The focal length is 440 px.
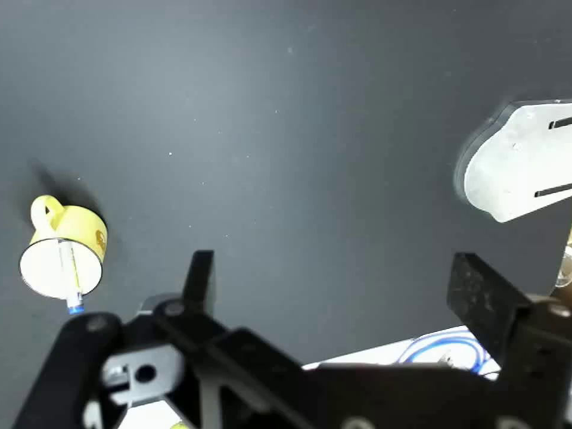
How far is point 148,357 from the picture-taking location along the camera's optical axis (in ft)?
0.357

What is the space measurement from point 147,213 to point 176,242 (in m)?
0.064

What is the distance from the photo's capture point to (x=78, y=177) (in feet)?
1.789

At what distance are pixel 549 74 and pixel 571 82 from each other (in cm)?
4.2

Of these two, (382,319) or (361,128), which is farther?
(382,319)

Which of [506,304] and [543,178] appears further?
[543,178]

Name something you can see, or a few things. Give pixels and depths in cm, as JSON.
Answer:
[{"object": "yellow cup", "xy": [78, 229], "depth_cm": 51.9}, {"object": "marker", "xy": [70, 274], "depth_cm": 51.8}]

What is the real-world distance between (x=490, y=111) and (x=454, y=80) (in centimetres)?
8.3

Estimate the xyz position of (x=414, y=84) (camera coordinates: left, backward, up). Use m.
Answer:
(-0.166, -0.584, 0.170)

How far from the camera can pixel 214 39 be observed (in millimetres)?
496

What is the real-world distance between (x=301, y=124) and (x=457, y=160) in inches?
9.95

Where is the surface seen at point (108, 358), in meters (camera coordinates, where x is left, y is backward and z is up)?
(0.041, -0.097, -0.033)

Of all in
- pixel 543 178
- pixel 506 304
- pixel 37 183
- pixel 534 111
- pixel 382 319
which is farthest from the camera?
pixel 382 319

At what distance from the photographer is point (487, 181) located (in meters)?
0.688

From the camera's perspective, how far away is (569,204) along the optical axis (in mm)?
773

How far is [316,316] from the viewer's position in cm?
78.3

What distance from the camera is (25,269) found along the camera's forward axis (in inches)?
19.83

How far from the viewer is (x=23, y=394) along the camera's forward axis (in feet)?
2.381
